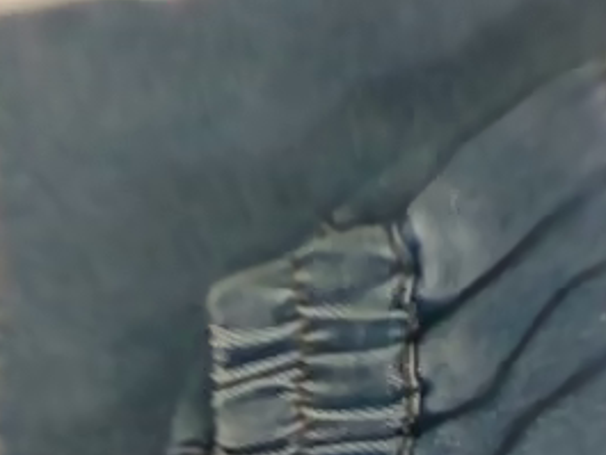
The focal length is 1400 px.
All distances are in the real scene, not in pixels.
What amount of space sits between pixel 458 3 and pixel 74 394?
0.138 metres

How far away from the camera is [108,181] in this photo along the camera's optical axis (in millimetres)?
356

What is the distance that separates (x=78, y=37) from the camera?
36.1 cm

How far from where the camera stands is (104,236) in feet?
1.170

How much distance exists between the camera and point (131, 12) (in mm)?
360

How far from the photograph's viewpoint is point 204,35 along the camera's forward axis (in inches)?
14.12

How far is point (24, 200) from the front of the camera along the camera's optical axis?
358 millimetres

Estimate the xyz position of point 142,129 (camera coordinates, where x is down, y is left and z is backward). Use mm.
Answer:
(-25, 40, -356)

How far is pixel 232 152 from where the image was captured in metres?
0.357

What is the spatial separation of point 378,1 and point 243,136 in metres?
0.048

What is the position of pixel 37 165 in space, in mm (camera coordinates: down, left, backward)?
(-15, 67, -357)

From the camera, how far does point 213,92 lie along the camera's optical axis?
35.7 centimetres

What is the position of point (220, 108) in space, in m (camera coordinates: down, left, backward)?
(-0.030, 0.021, -0.357)

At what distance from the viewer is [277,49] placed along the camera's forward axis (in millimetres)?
357
